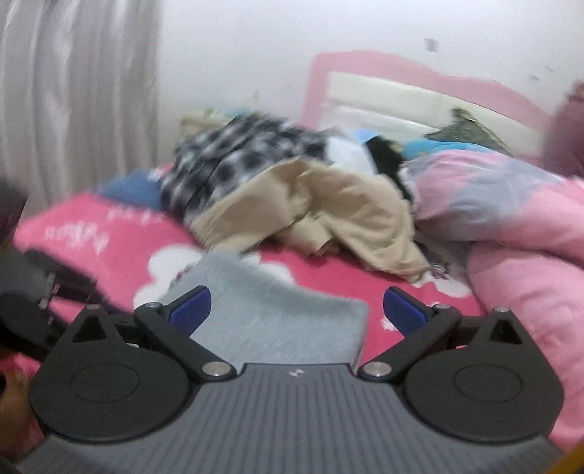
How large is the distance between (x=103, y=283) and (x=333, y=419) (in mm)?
339

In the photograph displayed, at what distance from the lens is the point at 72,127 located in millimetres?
965

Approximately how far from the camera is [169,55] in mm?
1358

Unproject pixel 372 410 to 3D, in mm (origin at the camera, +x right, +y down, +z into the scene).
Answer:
(16, 37, 47)

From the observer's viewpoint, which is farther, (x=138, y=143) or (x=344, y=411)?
(x=138, y=143)

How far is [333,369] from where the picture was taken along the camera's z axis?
0.061 meters

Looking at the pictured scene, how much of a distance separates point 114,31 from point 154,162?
870mm

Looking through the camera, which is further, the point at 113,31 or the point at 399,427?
the point at 113,31

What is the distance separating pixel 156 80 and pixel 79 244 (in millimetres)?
1408

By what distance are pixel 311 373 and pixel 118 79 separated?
5.360 ft

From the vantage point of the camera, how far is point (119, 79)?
1.079m

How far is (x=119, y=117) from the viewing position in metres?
1.157

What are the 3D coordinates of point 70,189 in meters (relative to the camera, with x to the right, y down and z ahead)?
(-1.157, -0.229, 1.053)

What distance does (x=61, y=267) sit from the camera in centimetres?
16.9

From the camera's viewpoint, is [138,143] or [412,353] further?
[138,143]

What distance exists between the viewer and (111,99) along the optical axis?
108.6 centimetres

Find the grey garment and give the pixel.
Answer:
(277, 317)

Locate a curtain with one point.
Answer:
(73, 91)

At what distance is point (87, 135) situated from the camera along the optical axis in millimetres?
1064
